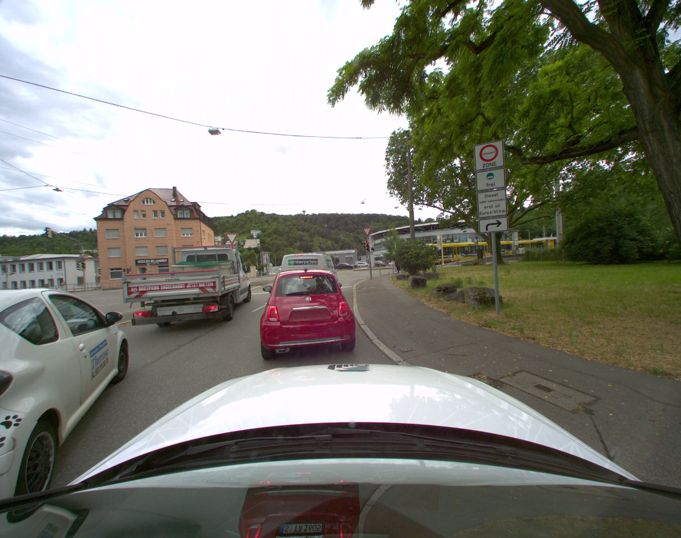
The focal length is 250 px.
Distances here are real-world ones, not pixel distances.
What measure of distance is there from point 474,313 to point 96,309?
7044mm

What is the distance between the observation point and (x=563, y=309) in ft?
18.0

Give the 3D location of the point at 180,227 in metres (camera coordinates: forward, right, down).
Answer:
(46.36, -29.95, -7.23)

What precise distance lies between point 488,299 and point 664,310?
3025 millimetres

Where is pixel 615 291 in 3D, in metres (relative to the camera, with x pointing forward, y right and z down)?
(6.93, 7.36, 0.65)

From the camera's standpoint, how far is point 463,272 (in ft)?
59.5

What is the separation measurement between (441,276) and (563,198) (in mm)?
10639

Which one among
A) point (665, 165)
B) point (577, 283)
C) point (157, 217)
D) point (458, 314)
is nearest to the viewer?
point (665, 165)

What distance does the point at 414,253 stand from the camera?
58.4 ft

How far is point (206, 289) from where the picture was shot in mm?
6337

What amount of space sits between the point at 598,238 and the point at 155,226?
192 feet

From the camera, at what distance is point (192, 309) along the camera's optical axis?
6.55 meters

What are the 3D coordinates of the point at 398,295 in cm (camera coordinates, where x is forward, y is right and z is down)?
(1008, 212, 110)

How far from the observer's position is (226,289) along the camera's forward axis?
6.83 meters

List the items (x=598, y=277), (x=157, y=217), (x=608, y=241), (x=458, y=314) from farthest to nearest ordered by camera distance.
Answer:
(x=157, y=217) → (x=608, y=241) → (x=598, y=277) → (x=458, y=314)

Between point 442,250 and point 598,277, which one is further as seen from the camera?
point 442,250

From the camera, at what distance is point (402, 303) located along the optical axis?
28.2 ft

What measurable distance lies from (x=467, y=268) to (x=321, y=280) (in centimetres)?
1989

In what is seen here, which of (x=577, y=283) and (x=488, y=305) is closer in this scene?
(x=488, y=305)

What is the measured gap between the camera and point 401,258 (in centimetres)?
1864

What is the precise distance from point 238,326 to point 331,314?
3705 millimetres

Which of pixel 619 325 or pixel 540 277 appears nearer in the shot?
pixel 619 325

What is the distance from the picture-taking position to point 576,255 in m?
21.1
